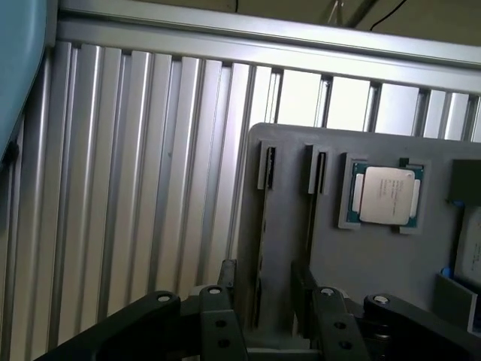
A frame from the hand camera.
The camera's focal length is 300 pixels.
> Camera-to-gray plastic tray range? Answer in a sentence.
It's about 0.235 m away.
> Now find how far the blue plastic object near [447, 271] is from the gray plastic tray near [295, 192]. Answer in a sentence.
My estimate is 0.139 m.
